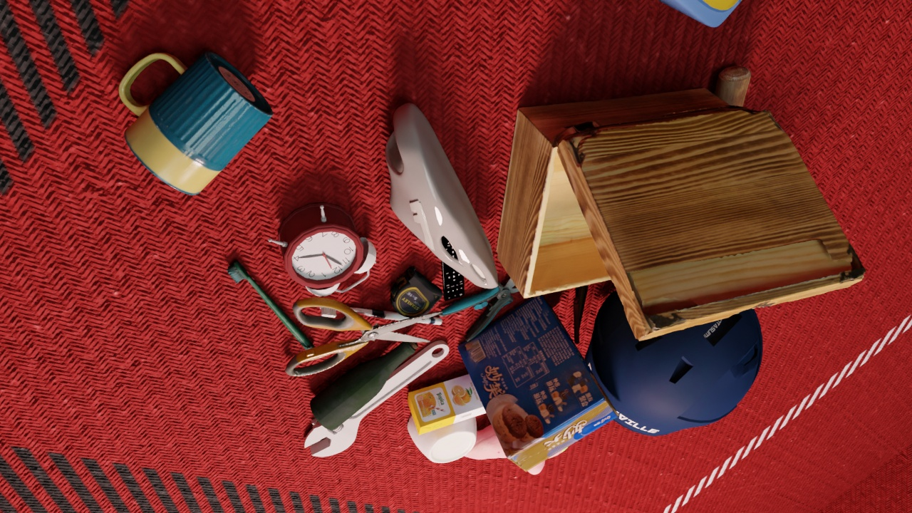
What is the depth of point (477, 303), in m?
0.946
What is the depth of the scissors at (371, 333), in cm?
84.6
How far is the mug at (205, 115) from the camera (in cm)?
59.4
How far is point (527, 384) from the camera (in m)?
0.908
